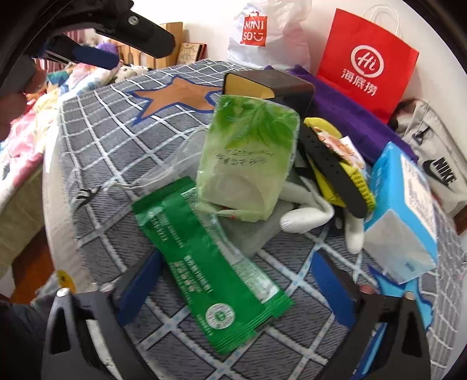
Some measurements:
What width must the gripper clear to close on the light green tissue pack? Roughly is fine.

2 inches

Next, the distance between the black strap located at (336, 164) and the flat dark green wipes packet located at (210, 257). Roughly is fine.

4 inches

